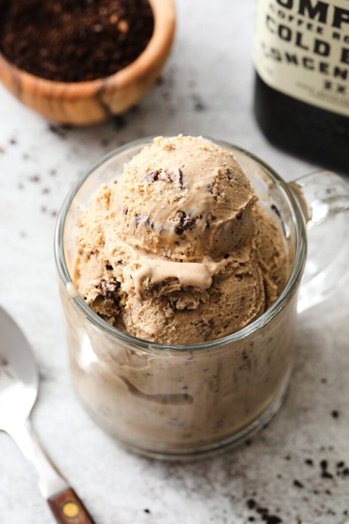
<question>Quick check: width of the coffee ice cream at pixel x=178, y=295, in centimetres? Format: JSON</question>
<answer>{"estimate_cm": 7.6}</answer>
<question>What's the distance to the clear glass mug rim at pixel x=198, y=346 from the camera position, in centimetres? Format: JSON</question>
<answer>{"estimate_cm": 34.5}</answer>
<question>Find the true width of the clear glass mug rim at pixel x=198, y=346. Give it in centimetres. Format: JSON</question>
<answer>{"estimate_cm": 8.2}</answer>
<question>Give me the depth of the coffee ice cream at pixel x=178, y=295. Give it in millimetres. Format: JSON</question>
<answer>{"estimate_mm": 350}</answer>
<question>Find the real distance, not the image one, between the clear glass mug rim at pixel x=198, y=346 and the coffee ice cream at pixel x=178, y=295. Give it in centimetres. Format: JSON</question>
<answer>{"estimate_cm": 1.8}</answer>
